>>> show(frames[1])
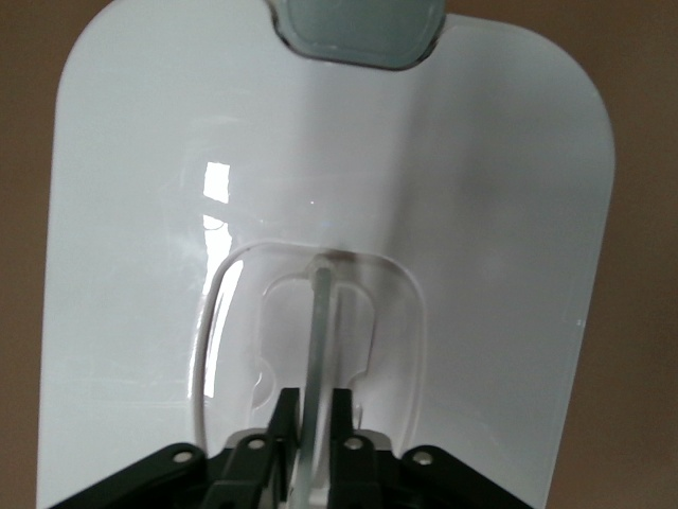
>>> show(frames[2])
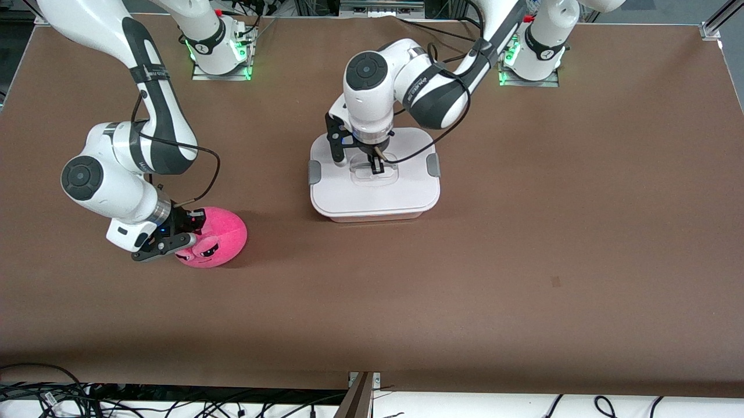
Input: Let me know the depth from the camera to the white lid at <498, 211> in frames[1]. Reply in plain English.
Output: 21.2cm, roughly.
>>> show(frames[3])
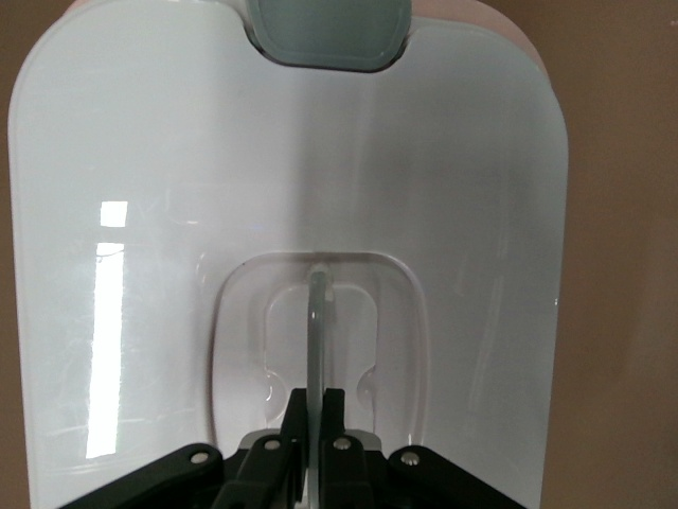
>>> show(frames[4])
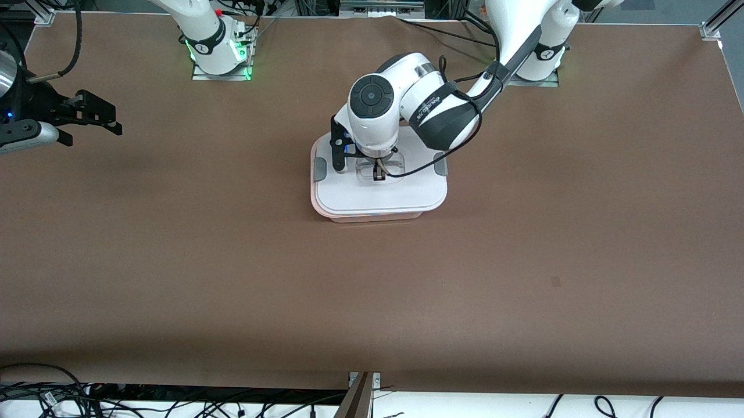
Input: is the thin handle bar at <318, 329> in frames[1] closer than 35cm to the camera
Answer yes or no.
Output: yes
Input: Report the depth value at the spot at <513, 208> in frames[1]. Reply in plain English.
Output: It's roughly 21.2cm from the lens.
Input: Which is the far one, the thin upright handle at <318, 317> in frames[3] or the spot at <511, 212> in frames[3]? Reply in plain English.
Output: The spot at <511, 212> in frames[3] is the more distant one.
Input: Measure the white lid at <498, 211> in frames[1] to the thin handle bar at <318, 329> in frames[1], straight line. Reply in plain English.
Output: I get 11.0cm.
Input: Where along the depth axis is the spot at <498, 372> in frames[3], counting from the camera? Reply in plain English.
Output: Somewhere near 21.3cm.
